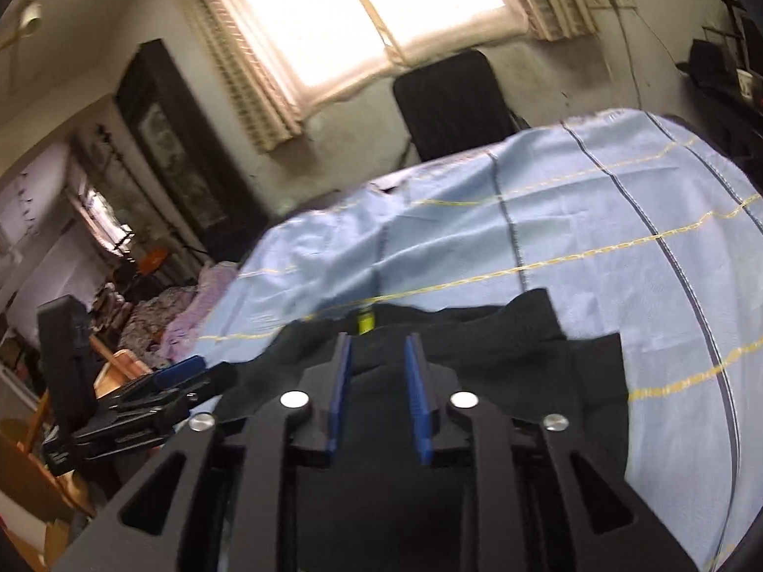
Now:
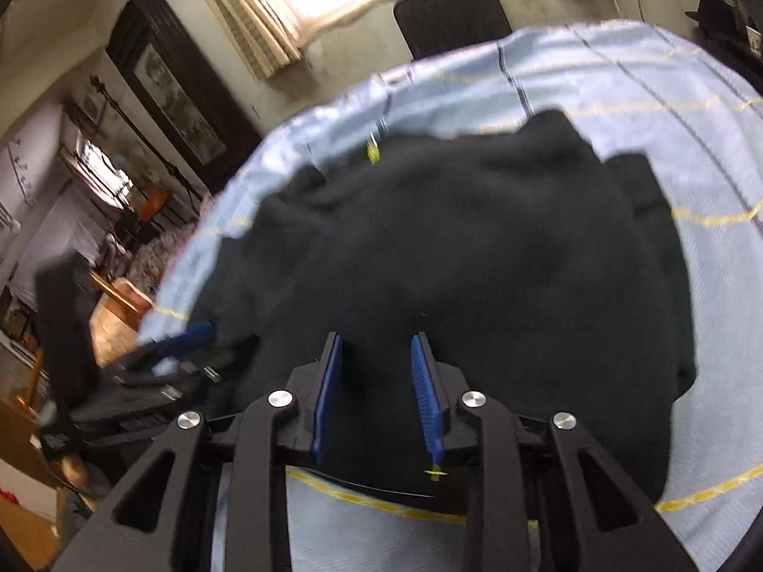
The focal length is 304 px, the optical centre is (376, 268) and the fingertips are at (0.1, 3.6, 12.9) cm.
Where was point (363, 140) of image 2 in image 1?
[358, 285]
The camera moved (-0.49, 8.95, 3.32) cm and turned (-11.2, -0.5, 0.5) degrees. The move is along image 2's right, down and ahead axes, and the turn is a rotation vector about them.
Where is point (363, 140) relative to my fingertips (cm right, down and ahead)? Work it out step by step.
In image 1: (358, 285)
Lens distortion: too large to triangulate
Estimated depth: about 28.8 cm
Right of the camera: about -1.3 cm
Down from the camera: about -13.0 cm
From the fingertips = (right, down, depth) - fingertips = (-1.3, -13.0, 28.8) - (0.1, 3.6, 12.9) = (-1.4, -16.6, 15.9) cm
Between the fingers? no
